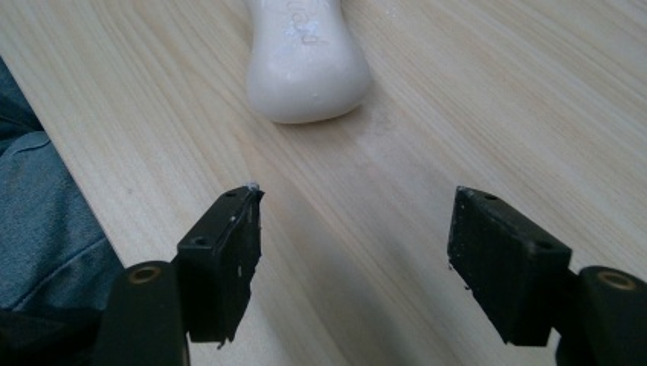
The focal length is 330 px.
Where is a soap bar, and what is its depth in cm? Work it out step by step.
Position in the image: (305, 58)
Edge pixels: (249, 61), (366, 61)
Size in pixels = 366 - 249 = 117 px
Physical size ≈ 4.7 cm
Distance = focal length × physical size / size in pixels = 330 × 4.7 / 117 = 13.3 cm
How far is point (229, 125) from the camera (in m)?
0.152
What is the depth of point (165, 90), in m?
0.159
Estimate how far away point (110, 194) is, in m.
0.144
